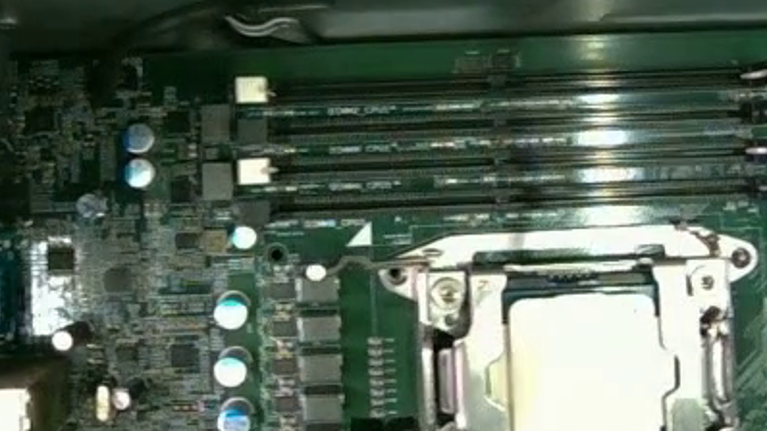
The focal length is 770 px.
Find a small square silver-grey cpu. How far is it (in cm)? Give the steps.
Pixel: (586, 370)
Edges: (507, 376), (671, 376)
Apparent span = 671 - 507 = 164 px
True span ≈ 4.3 cm
Distance = focal length · true span / apparent span = 770 · 4.3 / 164 = 20.2 cm
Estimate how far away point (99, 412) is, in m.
0.203
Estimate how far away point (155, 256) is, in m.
0.207
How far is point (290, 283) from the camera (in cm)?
20.5
